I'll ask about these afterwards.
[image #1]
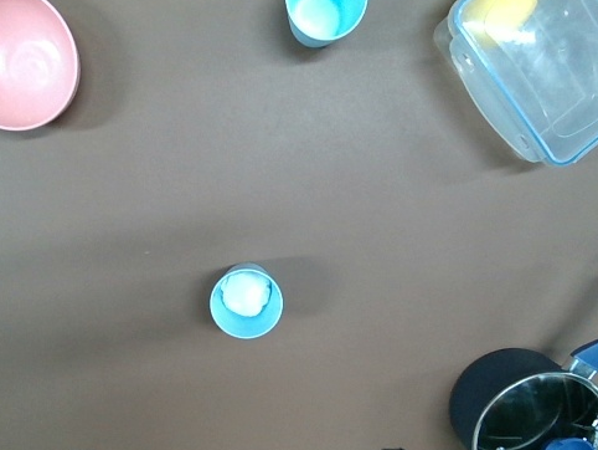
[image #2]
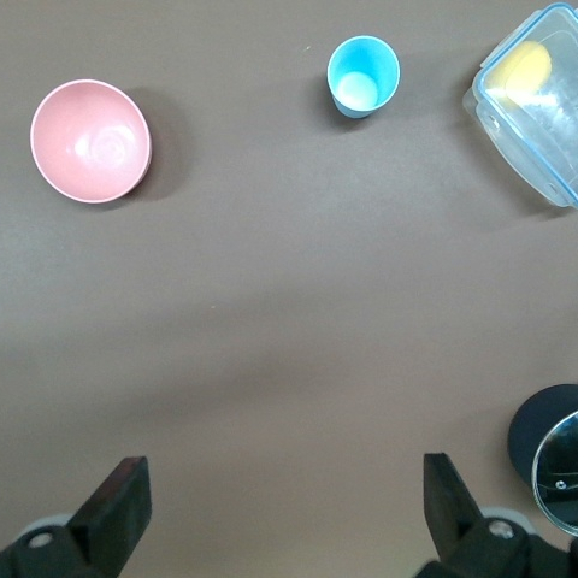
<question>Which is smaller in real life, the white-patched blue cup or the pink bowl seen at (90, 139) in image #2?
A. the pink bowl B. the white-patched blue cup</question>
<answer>B. the white-patched blue cup</answer>
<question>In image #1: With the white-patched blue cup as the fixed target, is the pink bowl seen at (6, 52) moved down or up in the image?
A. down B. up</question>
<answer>A. down</answer>
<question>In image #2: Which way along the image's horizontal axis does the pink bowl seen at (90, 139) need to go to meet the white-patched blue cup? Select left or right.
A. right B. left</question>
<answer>A. right</answer>
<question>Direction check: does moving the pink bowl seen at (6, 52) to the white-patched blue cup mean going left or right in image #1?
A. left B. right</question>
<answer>B. right</answer>
